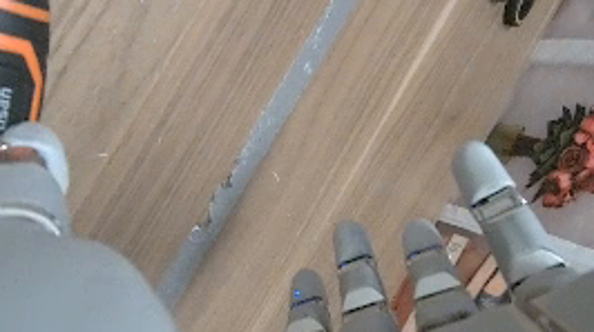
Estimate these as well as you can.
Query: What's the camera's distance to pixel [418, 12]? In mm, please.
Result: Depth: 365 mm.
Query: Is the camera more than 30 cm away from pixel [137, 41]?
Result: no
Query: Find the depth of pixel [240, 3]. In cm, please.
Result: Looks like 24.6 cm.
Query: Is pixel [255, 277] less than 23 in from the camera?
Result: yes
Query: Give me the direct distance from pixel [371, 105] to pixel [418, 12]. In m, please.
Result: They're about 0.068 m apart.
